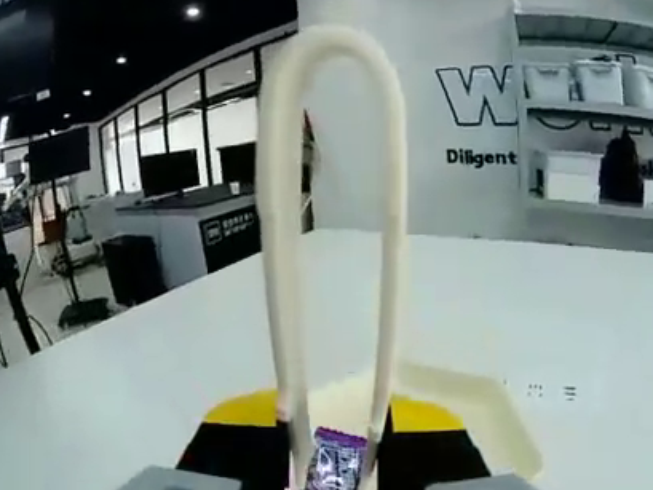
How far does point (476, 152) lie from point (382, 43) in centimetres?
105.3

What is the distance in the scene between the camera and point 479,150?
7.075ft

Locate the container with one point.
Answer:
(502, 434)

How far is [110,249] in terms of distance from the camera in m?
2.173

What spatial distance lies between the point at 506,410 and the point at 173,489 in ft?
0.921

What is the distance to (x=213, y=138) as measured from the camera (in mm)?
3877

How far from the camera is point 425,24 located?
204.0 centimetres

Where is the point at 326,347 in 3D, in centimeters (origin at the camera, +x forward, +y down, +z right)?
(42.8, 13.4, 0.0)

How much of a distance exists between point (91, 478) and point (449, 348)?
0.429 m

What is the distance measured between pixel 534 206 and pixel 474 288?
1.379 metres

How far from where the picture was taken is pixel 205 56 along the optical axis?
11.743 feet

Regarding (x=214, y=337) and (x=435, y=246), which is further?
(x=435, y=246)

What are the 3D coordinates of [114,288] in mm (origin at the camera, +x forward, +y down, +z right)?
(2288, 349, -1694)

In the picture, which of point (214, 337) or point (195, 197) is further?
point (195, 197)

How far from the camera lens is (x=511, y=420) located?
224 millimetres

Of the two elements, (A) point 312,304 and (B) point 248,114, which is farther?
(B) point 248,114

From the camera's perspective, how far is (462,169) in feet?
7.430

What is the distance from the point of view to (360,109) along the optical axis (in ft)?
7.788
